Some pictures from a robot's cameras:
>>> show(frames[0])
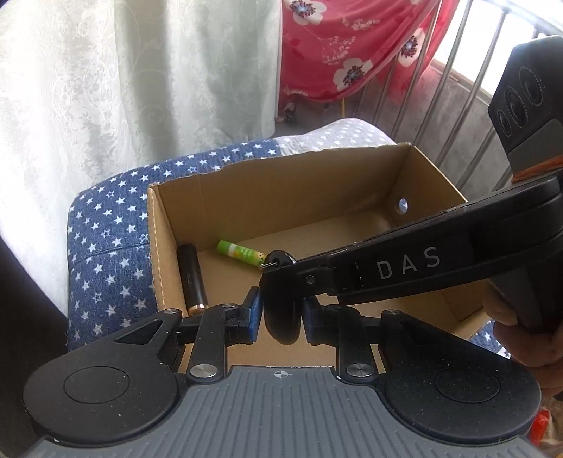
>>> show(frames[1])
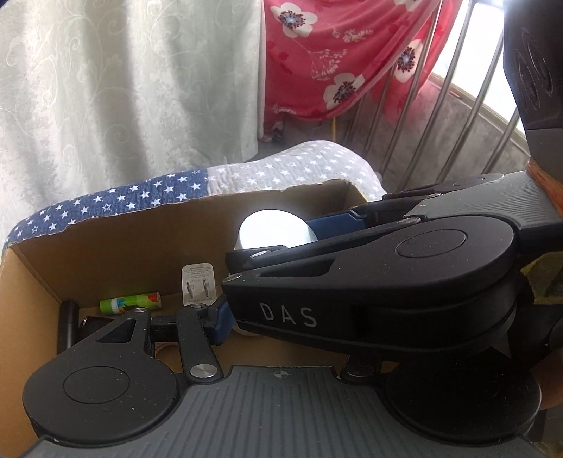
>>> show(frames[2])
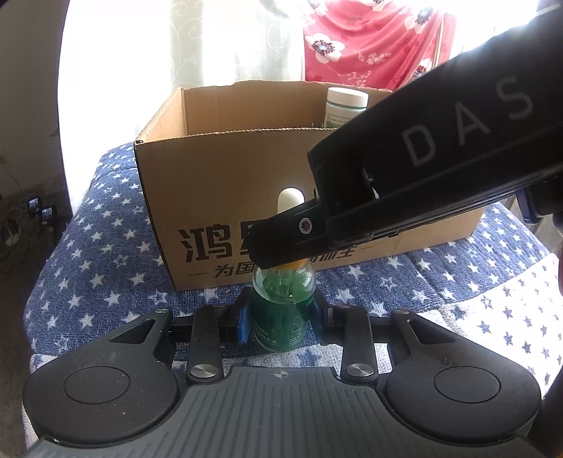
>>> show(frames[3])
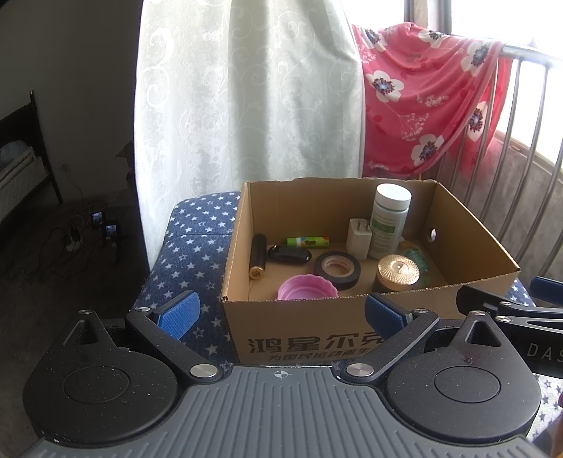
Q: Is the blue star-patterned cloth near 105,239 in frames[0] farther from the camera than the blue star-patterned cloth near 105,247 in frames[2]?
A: Yes.
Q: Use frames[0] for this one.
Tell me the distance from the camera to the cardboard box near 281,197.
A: 27.0 cm.
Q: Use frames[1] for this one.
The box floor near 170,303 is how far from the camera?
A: 22.9 cm.
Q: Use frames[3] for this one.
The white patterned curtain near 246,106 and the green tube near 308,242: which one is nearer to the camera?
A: The green tube.
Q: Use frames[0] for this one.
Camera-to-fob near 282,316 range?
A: 12.4 cm.
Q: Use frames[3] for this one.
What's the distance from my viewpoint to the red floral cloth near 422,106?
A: 105.7 cm.
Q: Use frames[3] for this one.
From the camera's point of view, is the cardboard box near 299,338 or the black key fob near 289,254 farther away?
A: The black key fob.
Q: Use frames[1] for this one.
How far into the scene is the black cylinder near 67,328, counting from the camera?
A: 17.7 cm.
